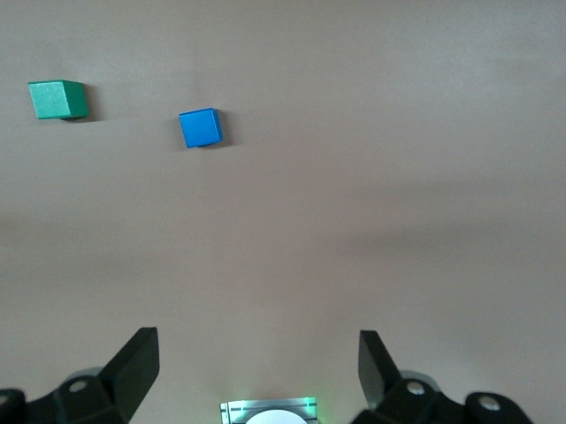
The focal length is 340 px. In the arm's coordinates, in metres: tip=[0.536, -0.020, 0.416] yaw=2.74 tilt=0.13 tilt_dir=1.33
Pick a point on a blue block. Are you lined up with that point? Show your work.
Blue block: at (199, 124)
Spot straight below the gripper: (270, 187)
Error right in the image: about -0.100 m
Error up in the image: about 0.103 m
Image right, in the arm's axes = (cos(yaw), sin(yaw)) = (cos(2.74), sin(2.74)) = (-0.920, 0.391)
Image up, in the arm's axes = (-sin(yaw), cos(yaw)) = (-0.391, -0.920)
Move = error right * image right + error up * image up = -0.100 * (-0.920, 0.391) + 0.103 * (-0.391, -0.920) = (0.052, -0.134) m
Target = tip + move = (0.536, -0.020) + (0.052, -0.134) = (0.588, -0.154) m
Distance to move = sqrt(0.052^2 + (-0.134)^2) = 0.144 m
Lined up (within 0.02 m)? 0.144 >= 0.02, so no
